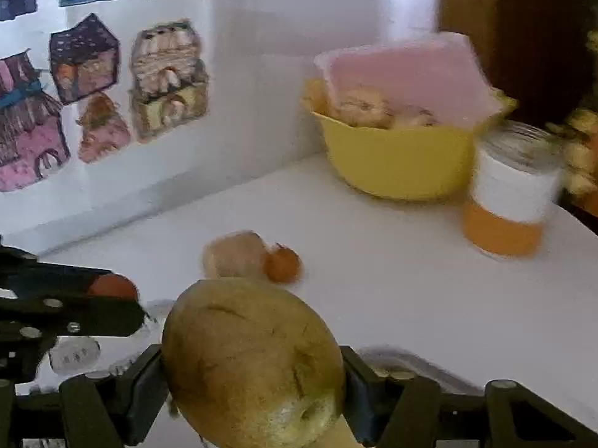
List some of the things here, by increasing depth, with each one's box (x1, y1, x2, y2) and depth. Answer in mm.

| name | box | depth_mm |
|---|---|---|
| small orange fruit | [88, 273, 138, 301] | 207 |
| light brown potato | [203, 231, 267, 280] | 334 |
| small orange fruit | [264, 245, 302, 284] | 355 |
| yellow plastic bowl | [305, 80, 516, 201] | 388 |
| pink plastic container | [315, 33, 503, 130] | 404 |

